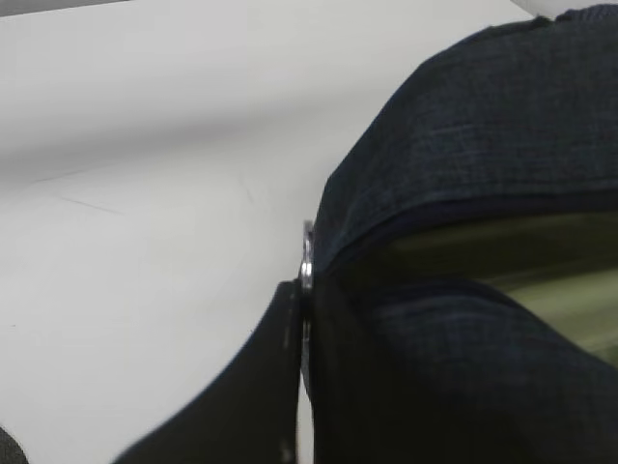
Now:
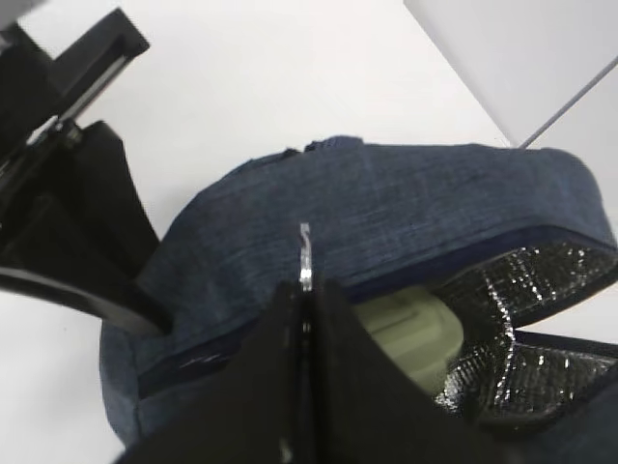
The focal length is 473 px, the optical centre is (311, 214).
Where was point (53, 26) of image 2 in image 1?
[215, 63]
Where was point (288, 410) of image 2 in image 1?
on the gripper
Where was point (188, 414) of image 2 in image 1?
on the gripper
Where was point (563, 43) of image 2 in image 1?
out of view
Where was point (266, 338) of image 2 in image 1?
on the gripper
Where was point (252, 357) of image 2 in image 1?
on the gripper
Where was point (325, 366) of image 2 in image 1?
on the gripper
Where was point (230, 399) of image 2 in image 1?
on the gripper
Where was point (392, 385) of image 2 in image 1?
on the gripper
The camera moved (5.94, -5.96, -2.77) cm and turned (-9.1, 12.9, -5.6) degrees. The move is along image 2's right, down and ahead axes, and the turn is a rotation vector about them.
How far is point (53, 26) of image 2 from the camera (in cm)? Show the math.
Match in image 1: (215, 63)
Lens distortion: small
Corrected for the turn = (215, 63) rotated by (9.1, -12.9, 5.6) degrees = (107, -57)
Disparity in y = -57 - 26 = -83 px
Pixels from centre = -57 - 214 = -271 px
Depth = (focal length * move down - pixels from centre * move ahead) / disparity = (473 * (-5.96) - (-271) * (-2.77)) / (-83) = (-2819.08 - 750.67) / (-83) = -3569.75 / (-83) = 43.0 cm
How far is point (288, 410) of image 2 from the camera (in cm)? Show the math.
Match in image 1: it moves with the camera, so can't triangulate
Estimated depth ≈ 6.7 cm
